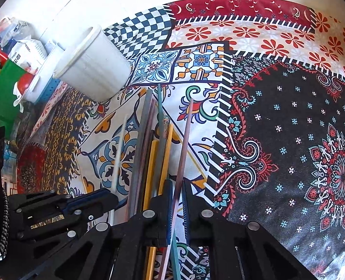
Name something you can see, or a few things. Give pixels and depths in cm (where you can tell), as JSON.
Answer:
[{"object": "white cup", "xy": [94, 62], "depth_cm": 14.5}, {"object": "white basin", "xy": [43, 77]}, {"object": "mauve chopstick", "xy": [185, 138], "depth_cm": 13.4}]

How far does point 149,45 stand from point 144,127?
15.5 centimetres

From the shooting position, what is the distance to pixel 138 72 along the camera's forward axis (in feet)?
0.65

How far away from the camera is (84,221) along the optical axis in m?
0.10

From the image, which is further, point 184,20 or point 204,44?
point 184,20

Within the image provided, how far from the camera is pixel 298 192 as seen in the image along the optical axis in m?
0.09

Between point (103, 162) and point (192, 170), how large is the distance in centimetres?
11.1

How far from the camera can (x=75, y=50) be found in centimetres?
11.8

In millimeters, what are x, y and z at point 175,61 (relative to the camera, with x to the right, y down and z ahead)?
(4, -103, 177)

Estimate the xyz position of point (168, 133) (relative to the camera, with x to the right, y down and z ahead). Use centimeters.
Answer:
(-0.4, -0.7, 14.5)

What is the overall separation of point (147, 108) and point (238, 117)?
3.85 inches

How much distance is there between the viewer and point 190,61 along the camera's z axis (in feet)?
0.55

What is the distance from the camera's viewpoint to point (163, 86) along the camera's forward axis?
0.555ft

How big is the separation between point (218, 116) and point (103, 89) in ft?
0.51

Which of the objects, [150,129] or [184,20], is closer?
[150,129]

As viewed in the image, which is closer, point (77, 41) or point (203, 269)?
point (203, 269)

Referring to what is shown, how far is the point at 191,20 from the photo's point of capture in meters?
0.20

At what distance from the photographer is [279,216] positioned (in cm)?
8.7
